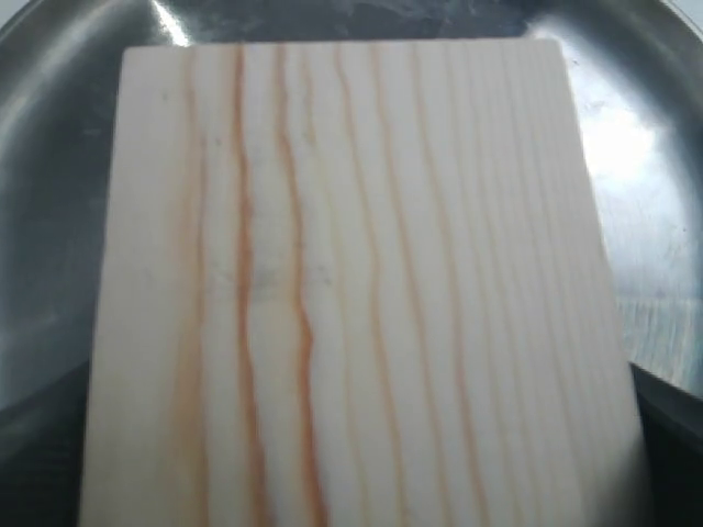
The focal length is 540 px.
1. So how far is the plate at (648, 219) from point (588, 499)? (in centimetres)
11.4
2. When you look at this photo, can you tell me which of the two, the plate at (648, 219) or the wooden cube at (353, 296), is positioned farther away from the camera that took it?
plate
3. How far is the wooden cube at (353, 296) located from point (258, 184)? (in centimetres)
2.3
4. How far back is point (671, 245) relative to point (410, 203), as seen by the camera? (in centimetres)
7.3
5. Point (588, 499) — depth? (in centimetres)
7.1
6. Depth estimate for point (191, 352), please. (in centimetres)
7.7
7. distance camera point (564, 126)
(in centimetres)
9.0
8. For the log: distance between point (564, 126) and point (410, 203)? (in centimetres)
2.9
